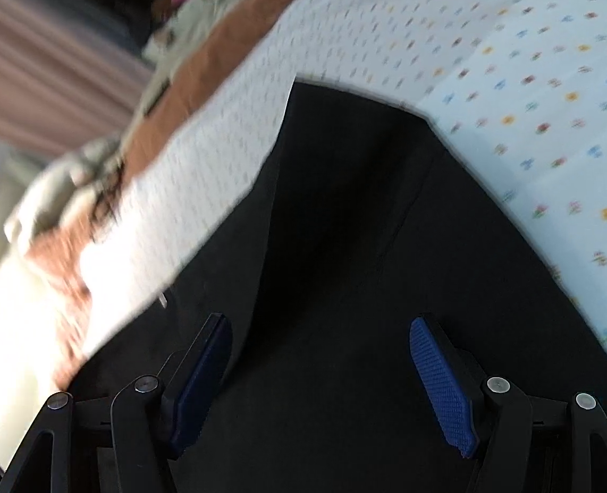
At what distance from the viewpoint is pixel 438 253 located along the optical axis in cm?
14.3

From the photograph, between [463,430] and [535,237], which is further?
[535,237]

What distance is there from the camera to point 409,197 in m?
0.16

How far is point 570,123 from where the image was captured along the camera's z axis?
4.93 inches

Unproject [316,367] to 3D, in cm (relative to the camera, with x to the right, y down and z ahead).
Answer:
(0.6, 6.2, 16.0)

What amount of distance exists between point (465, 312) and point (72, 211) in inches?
45.17

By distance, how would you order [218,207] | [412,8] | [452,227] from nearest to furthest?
1. [452,227]
2. [412,8]
3. [218,207]

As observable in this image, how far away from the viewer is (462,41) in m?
0.20

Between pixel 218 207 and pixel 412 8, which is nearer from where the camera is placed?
pixel 412 8

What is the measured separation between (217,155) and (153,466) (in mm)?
461

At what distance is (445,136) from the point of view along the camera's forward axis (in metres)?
0.19

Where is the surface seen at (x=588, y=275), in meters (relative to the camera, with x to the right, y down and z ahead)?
(0.124, 0.014, 0.102)

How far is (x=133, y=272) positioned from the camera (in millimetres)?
569

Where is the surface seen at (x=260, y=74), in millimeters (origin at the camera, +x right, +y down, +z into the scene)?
(-73, -280, 480)

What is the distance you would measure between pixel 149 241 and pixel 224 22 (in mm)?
461

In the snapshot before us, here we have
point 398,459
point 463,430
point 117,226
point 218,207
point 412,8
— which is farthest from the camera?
point 117,226

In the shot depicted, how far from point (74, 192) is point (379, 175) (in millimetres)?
1175

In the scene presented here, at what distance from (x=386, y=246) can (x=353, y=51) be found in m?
0.26

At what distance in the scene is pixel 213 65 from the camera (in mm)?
560

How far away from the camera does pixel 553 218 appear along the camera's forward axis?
12.3 cm

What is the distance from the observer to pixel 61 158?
1.35 metres

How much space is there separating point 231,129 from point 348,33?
0.737ft

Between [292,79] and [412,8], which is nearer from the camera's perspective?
[412,8]
